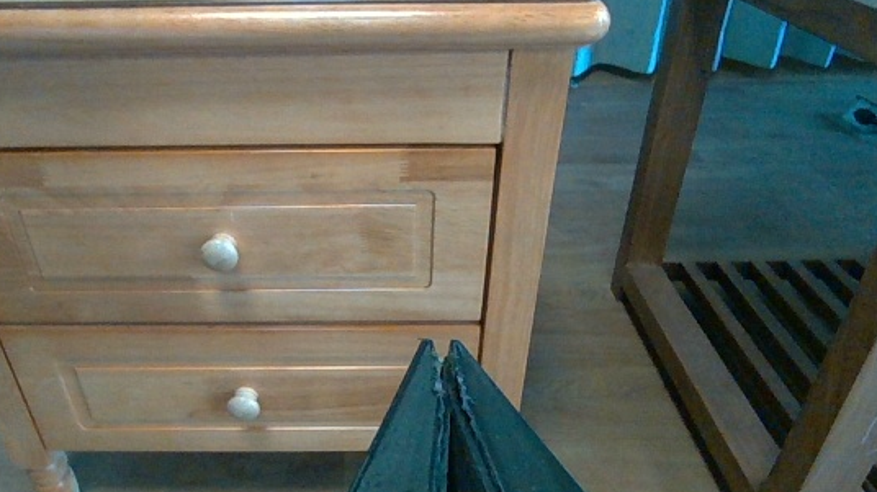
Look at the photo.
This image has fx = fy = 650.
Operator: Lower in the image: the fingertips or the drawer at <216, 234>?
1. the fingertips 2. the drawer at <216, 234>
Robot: 1
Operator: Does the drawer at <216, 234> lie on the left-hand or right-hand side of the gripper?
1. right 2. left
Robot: 2
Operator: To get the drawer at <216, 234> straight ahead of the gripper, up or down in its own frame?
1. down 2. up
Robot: 1
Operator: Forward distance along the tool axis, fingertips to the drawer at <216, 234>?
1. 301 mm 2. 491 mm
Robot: 1
